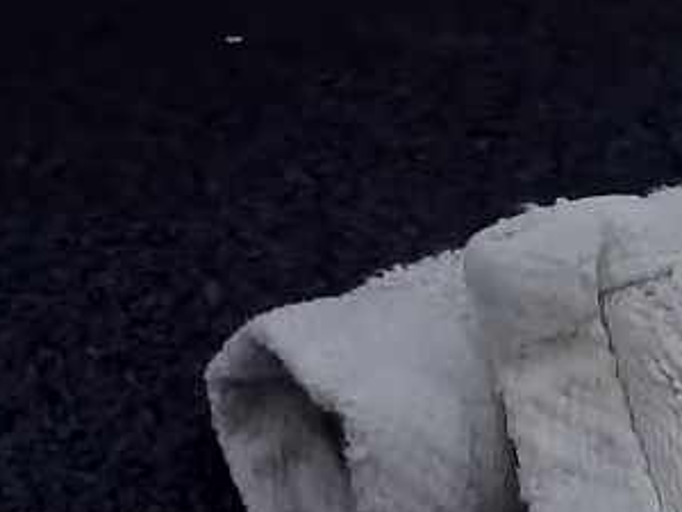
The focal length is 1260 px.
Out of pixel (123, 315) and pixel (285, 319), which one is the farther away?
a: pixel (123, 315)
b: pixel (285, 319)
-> a
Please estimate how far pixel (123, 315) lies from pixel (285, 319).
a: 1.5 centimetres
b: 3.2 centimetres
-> b
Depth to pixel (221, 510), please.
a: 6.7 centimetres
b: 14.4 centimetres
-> b
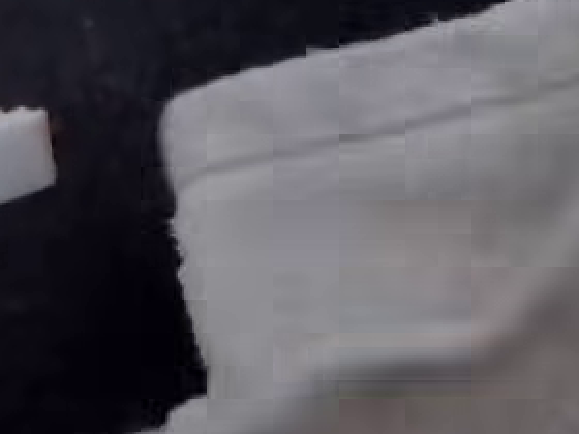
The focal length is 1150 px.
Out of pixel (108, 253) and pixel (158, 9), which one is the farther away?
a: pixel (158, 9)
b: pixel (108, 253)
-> a
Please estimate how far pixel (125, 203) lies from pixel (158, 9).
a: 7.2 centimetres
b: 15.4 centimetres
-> a
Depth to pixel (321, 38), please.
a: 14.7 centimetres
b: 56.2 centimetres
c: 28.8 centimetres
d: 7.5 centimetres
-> c
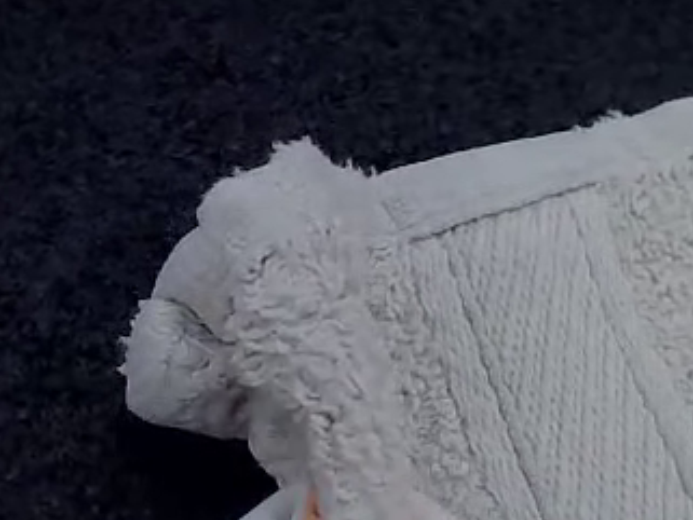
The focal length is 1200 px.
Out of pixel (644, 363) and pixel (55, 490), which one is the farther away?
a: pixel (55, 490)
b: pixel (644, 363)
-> b
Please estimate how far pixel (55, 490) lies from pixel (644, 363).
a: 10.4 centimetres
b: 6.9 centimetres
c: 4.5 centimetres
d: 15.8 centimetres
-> b
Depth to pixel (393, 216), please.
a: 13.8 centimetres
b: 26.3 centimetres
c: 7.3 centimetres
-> a
